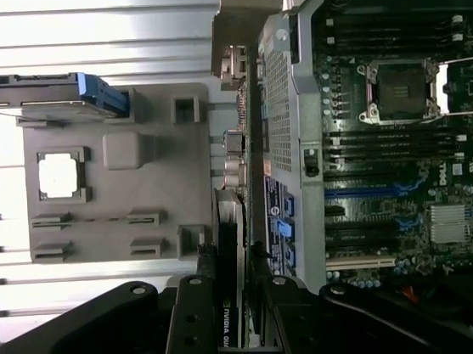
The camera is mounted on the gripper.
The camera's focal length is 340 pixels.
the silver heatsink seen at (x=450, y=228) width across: 0.05 m
